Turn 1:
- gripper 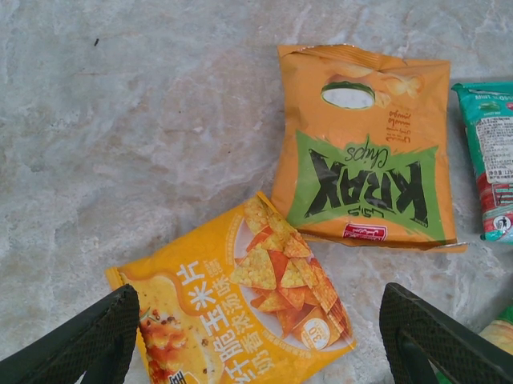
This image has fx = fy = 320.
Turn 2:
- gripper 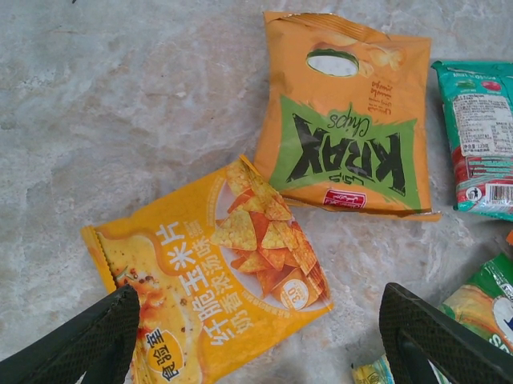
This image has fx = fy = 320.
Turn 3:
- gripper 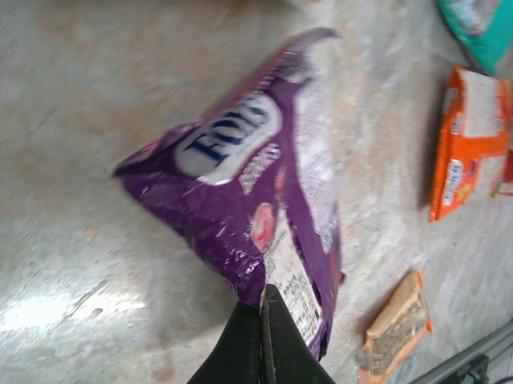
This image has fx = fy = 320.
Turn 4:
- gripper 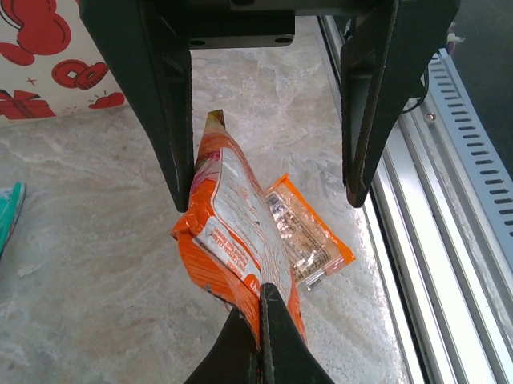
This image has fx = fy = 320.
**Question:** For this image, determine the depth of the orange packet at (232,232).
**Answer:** approx. 0.085 metres

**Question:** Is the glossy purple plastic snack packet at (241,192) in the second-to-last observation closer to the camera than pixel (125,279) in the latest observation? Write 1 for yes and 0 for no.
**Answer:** 1

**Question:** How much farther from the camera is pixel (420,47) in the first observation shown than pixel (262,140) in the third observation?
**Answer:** 0.235 metres

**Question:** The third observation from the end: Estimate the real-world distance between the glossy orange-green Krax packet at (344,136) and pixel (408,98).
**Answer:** approx. 0.076 metres

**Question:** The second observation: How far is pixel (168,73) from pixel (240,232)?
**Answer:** approx. 0.163 metres

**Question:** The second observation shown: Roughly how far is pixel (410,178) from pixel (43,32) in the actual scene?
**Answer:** approx. 0.347 metres

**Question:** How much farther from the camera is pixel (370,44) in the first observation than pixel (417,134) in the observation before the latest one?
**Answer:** 0.057 metres

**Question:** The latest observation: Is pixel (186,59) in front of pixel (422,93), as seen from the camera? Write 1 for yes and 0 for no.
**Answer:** 1

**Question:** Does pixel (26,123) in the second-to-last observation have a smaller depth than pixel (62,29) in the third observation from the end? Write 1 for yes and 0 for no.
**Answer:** 1

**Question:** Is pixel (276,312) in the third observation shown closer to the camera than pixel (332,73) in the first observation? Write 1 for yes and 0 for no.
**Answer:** 1

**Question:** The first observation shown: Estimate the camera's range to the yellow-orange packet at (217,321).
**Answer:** approx. 0.216 metres

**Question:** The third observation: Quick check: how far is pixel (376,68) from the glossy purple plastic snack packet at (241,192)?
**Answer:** approx. 0.185 metres

